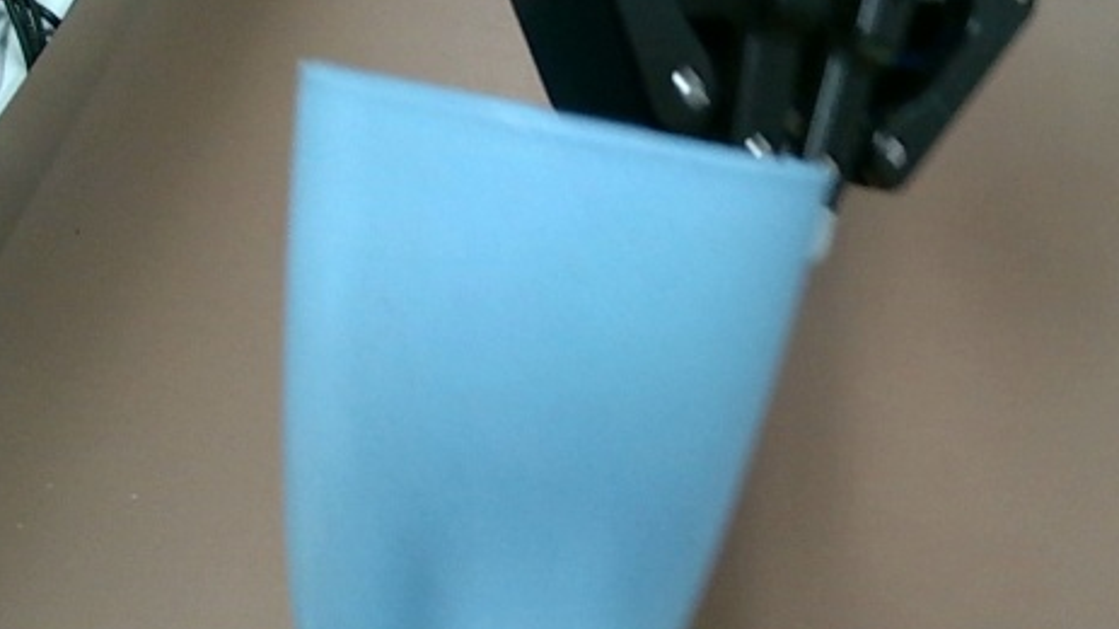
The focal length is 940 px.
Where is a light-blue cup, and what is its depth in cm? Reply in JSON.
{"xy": [542, 303], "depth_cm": 11.9}
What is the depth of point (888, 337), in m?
0.565
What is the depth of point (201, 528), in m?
0.449
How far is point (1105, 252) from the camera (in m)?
0.624
